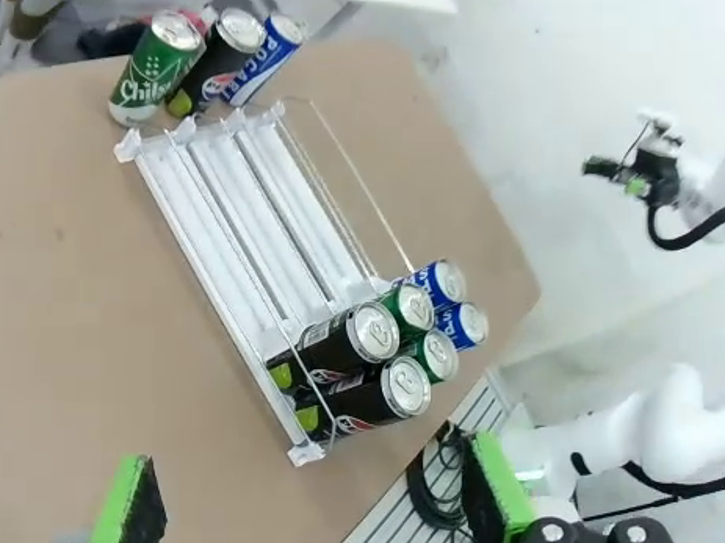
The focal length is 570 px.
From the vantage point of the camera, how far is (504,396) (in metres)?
1.123

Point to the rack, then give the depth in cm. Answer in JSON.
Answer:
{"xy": [248, 207], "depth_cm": 63.3}

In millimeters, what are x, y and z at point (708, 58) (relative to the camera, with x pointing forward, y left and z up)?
(1459, -1089, 663)

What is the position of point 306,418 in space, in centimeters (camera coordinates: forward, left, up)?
(53.9, 5.4, -14.3)

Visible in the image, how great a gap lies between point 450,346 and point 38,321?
1.276 ft

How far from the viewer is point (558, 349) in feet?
6.746

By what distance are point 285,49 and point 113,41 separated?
122.2 centimetres

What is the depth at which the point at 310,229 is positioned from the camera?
2.265 feet

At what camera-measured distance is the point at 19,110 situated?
47.6 centimetres

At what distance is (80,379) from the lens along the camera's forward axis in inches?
17.03

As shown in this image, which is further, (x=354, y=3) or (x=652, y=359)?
(x=652, y=359)

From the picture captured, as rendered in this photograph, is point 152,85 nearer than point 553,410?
Yes

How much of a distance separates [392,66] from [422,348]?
668 millimetres

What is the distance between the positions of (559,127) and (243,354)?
159.5 centimetres

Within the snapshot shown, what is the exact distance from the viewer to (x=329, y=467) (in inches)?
22.92

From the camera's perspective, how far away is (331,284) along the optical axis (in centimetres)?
67.4

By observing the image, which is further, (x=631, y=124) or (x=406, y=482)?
(x=631, y=124)

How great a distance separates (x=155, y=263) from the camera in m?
0.529
